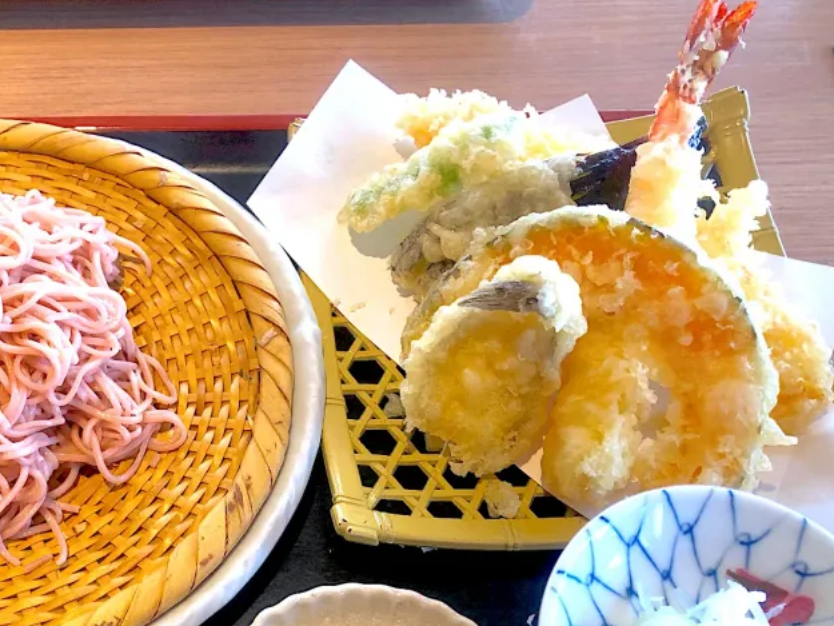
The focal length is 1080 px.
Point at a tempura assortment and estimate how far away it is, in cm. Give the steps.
Position in the image: (594, 295)
Edges: (402, 115), (766, 463)
Apparent span = √((766 − 402)² + (463 − 115)²) = 504 px
Actual span ≈ 16.0 cm
Depth = focal length × actual span ÷ apparent span = 1080 × 16.0 ÷ 504 = 34.3 cm
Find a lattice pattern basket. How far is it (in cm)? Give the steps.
Position in the image: (414, 465)
Edges: (342, 533), (746, 144)
Apparent span = √((746 − 342)² + (533 − 144)²) = 561 px
Actual span ≈ 18.6 cm
Depth = focal length × actual span ÷ apparent span = 1080 × 18.6 ÷ 561 = 35.8 cm
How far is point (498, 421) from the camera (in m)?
0.343
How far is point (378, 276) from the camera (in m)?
0.399
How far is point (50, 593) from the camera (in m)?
0.329
